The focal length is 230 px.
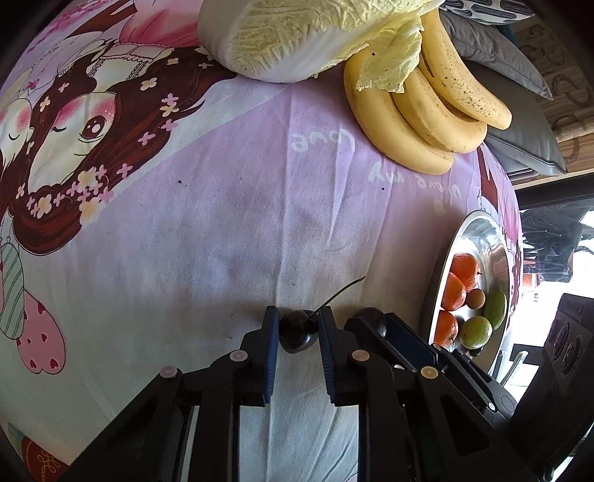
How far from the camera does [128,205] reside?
0.346 feet

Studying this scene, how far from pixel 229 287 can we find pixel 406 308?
0.144m

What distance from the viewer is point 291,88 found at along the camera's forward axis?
0.145 meters

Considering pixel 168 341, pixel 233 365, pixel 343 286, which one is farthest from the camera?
pixel 343 286

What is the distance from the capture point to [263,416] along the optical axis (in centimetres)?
12.8

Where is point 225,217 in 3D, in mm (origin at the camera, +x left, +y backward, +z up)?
(41, -127, 23)

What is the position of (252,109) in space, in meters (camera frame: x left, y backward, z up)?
(0.030, -0.134, 0.103)

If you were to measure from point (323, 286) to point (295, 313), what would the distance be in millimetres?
32

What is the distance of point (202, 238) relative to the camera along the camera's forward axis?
0.401ft

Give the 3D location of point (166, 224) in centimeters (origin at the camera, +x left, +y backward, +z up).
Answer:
(7.3, -11.5, 1.9)

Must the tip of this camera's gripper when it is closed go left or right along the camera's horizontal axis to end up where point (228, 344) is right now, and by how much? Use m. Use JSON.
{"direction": "left", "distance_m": 0.040}

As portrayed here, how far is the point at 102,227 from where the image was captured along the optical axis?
9.8 centimetres

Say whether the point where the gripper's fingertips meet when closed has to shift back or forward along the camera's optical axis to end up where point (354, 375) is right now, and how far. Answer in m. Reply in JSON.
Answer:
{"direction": "back", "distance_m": 0.060}

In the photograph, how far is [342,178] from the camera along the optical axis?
15.8cm

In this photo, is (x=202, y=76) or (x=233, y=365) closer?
(x=233, y=365)

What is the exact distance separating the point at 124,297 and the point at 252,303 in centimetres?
7.7

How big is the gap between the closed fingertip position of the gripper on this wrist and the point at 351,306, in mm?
48

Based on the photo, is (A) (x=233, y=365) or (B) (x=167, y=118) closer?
(A) (x=233, y=365)

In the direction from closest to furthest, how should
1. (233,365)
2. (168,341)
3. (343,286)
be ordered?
(233,365) < (168,341) < (343,286)

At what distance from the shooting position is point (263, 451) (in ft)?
0.407

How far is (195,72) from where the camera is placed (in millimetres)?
117

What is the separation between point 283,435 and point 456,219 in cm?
27.5

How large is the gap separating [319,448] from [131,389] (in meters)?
0.148

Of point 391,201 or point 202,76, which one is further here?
point 391,201

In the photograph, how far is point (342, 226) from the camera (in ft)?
0.513

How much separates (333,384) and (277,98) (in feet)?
0.584

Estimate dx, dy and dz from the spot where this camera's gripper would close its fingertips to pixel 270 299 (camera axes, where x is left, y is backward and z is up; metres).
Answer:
(0.016, -0.006, 0.010)
